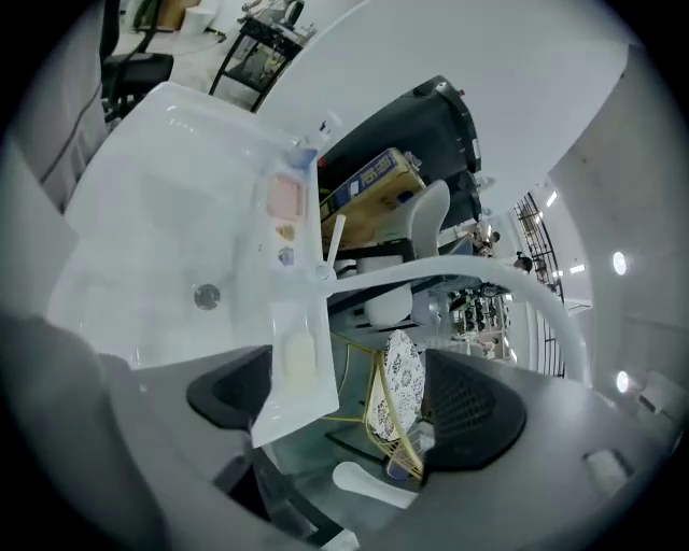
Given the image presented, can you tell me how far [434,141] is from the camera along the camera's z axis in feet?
1.914

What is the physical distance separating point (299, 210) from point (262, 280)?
182mm

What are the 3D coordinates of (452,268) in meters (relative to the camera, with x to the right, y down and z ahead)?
(0.081, -0.001, 0.115)

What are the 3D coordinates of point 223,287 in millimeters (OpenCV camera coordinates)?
(-310, 44, 341)

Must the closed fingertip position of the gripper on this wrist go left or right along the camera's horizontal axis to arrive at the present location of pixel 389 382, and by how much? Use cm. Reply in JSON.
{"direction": "right", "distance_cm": 14.3}

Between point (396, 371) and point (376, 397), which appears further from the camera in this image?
point (396, 371)

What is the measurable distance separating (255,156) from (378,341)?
136.3cm

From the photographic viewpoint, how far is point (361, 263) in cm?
59.5

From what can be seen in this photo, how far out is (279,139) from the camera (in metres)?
0.362

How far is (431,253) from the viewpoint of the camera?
805 millimetres

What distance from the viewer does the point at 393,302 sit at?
0.700 metres

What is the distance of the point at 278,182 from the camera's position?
350 millimetres

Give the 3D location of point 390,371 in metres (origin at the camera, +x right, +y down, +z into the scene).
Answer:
(0.137, 0.340, 0.481)

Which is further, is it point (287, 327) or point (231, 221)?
point (231, 221)

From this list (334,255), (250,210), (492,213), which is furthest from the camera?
(492,213)

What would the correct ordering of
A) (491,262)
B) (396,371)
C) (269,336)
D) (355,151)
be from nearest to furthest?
(491,262)
(269,336)
(396,371)
(355,151)

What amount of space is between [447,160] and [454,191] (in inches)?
18.94

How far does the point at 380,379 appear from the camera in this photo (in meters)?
0.379

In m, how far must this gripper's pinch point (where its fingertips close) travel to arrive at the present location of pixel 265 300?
0.231

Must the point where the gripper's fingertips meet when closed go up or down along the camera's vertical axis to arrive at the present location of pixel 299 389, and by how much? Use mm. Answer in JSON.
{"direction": "down", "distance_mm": 166}

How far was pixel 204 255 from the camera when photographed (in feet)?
1.061

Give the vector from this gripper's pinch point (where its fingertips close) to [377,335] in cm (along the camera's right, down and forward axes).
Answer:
(23.8, 48.1, 115.6)

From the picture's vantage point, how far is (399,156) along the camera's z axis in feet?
1.842

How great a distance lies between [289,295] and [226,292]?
190 mm

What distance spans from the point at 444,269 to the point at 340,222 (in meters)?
0.142

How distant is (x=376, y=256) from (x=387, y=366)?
34.7 cm

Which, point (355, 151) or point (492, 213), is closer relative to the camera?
point (355, 151)
